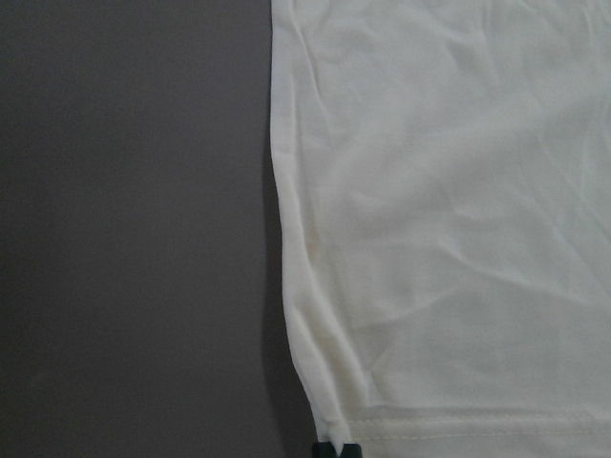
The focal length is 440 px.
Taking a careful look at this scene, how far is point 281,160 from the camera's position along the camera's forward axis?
18.4 centimetres

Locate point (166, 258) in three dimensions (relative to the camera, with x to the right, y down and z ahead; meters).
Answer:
(-0.055, 0.010, 0.175)

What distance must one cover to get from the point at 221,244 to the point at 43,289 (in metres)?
0.069

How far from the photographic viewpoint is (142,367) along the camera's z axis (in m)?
0.170

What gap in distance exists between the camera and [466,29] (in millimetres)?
199

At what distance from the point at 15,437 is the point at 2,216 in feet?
0.273

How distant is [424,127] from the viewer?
19.1 cm

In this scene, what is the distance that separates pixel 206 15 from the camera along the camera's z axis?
0.619 ft

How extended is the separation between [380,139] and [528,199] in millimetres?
69

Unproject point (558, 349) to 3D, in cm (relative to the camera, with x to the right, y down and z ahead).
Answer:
(10.5, 4.9, 18.5)

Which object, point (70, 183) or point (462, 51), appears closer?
point (70, 183)

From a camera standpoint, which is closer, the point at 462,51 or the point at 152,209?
the point at 152,209

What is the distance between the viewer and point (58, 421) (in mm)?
165

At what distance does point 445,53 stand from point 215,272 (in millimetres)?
138

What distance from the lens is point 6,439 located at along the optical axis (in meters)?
0.162

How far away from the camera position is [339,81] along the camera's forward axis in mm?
190

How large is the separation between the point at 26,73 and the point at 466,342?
0.209m

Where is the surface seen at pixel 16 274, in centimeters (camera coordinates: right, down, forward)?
(-11.1, 1.6, 16.9)

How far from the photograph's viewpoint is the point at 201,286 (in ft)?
0.575

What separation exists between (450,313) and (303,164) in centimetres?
8.6
